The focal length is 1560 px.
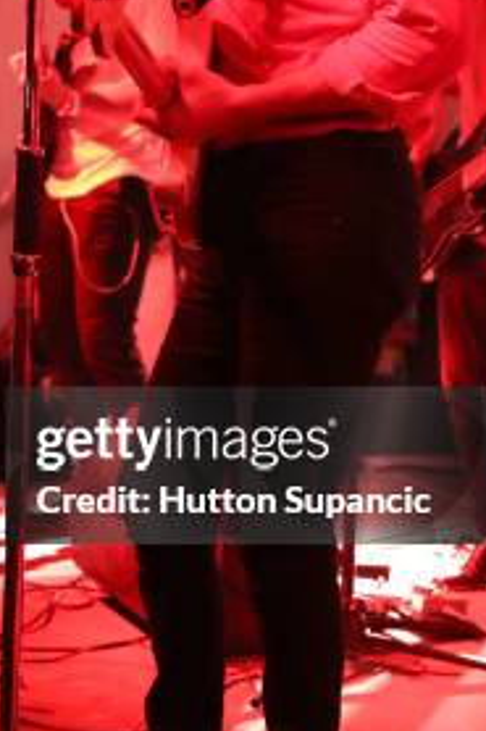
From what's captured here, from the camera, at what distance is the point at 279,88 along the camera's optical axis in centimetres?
189

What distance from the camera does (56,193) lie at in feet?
13.3

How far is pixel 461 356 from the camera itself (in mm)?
3998

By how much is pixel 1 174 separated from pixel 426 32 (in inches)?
210

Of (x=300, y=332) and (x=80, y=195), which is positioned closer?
(x=300, y=332)

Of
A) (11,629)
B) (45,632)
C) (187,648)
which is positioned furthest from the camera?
(45,632)

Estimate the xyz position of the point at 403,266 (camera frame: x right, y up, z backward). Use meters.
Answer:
(0.20, 0.12, -1.97)

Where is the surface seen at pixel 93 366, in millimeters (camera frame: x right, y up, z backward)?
(-392, -4, -4108)

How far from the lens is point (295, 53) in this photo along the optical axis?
6.50ft

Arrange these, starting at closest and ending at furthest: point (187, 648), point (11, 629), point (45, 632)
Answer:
point (11, 629) < point (187, 648) < point (45, 632)

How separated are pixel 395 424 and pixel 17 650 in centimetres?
486

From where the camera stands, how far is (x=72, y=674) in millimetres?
3294

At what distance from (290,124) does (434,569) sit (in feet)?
7.92

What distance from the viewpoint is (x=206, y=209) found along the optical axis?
1990 mm

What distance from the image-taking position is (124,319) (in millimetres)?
4073

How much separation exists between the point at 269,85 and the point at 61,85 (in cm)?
219

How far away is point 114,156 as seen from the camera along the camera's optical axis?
13.0ft

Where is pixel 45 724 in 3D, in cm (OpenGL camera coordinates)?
(-36, -66, -295)

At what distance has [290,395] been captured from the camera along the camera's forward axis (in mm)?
1973

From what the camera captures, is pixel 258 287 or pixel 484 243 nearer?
pixel 258 287

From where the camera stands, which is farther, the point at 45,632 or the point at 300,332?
the point at 45,632

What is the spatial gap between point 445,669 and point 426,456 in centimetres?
290

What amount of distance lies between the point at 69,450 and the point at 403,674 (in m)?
1.42
